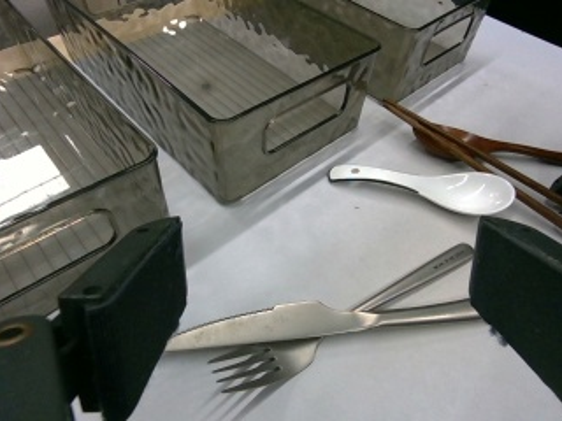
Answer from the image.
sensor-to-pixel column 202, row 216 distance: 269 mm
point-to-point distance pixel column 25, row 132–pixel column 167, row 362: 226 mm
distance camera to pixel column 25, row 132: 308 mm
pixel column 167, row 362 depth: 206 mm
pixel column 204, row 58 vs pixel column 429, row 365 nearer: Pixel column 429, row 365
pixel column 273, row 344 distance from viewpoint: 211 mm
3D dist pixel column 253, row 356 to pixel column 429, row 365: 99 mm
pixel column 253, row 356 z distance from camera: 207 mm
